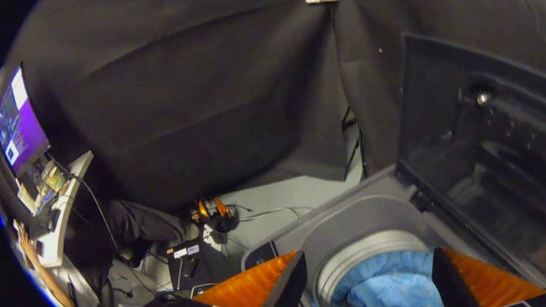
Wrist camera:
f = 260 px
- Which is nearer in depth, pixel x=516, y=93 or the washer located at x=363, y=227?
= pixel x=516, y=93
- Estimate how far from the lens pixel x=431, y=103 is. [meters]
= 0.21
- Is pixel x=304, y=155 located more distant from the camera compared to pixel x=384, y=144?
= Yes.
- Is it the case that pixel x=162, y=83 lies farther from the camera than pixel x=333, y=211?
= Yes.
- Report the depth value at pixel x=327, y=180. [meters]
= 1.15
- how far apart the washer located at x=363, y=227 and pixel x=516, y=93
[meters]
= 0.27
